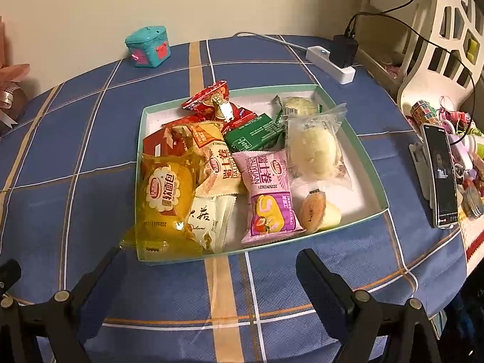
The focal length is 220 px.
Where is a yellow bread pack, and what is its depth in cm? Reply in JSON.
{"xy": [220, 176], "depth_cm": 22.4}
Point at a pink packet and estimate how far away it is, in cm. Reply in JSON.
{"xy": [273, 221], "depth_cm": 20.3}
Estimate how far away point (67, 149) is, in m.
0.338
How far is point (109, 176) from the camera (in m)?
0.292
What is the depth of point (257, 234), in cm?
20.9
